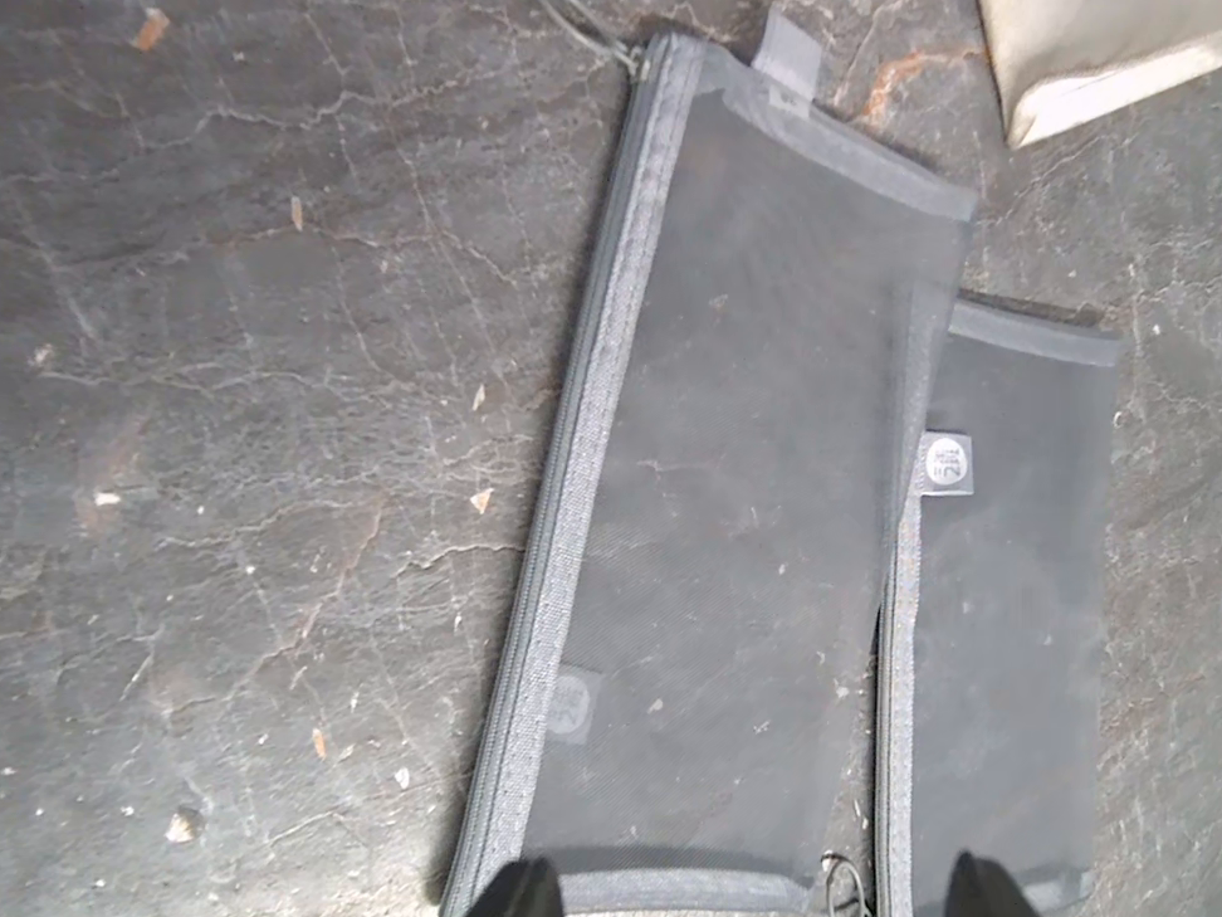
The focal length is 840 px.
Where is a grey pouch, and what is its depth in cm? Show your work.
Pixel: (782, 240)
Edges: (625, 907), (812, 107)
Size in pixels = sqrt((812 - 625)^2 + (907 - 107)^2) = 822 px
True size ≈ 22.9 cm
Distance from the camera = focal length * true size / size in pixels = 840 * 22.9 / 822 = 23.4 cm
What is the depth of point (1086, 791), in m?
0.367
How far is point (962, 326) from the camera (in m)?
0.310
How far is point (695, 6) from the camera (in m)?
0.243
